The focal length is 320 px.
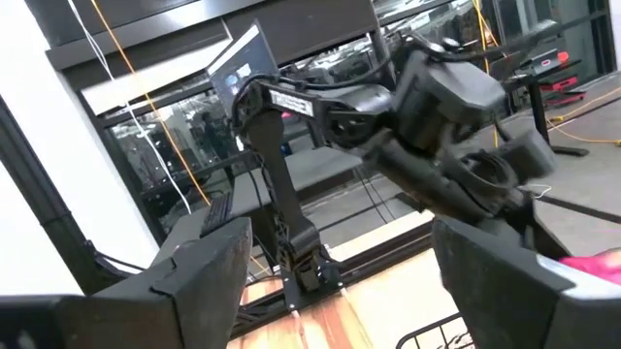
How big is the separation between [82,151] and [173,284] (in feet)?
12.034

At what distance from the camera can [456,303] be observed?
9.1cm

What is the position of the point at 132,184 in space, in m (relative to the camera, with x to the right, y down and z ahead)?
(-2.037, 0.120, 3.434)

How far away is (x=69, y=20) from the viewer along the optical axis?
9.552ft

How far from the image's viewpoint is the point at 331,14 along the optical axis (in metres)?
3.394

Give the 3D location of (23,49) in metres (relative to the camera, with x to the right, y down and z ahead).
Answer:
(-2.539, -1.073, 2.684)

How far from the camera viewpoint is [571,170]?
247.0cm

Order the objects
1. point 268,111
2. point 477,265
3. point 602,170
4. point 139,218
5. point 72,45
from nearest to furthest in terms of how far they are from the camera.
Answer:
point 477,265, point 268,111, point 602,170, point 72,45, point 139,218

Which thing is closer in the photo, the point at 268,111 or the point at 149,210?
the point at 268,111

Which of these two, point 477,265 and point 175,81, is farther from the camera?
point 175,81

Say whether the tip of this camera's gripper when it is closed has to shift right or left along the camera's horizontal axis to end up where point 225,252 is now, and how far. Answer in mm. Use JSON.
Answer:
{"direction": "left", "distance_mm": 34}

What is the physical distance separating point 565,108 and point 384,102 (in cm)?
447.6

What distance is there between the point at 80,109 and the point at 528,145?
3.859 m

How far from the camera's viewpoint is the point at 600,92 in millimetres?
3764

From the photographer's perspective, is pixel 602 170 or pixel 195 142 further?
pixel 195 142

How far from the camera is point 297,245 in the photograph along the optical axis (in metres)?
0.612

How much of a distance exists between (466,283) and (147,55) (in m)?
3.801

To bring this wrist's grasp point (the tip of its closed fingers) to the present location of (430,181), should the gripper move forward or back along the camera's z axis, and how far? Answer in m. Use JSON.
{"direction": "forward", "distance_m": 0.199}

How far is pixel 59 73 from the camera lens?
2987 millimetres

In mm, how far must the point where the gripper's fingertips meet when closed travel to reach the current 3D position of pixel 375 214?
2942

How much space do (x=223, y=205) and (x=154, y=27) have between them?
2.701 meters

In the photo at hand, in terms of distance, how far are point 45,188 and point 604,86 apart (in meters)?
5.457

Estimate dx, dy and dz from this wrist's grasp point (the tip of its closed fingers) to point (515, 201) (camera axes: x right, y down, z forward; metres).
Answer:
(0.163, 0.005, 0.162)

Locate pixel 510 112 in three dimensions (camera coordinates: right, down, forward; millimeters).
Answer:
(2362, -742, 3780)

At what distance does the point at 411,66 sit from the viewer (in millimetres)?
303

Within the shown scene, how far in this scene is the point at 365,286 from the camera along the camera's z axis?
63.3cm

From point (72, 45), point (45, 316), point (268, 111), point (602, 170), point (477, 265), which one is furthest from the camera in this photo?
point (72, 45)
